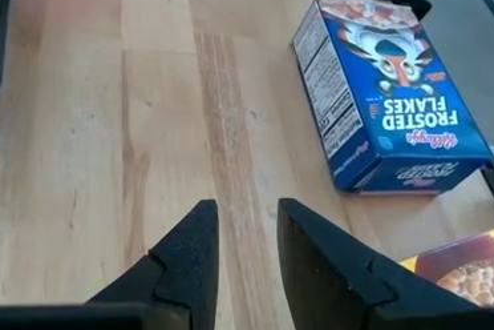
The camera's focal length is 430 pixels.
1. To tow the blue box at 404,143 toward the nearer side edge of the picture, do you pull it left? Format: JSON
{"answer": "no"}
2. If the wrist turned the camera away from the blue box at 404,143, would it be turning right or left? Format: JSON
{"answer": "left"}
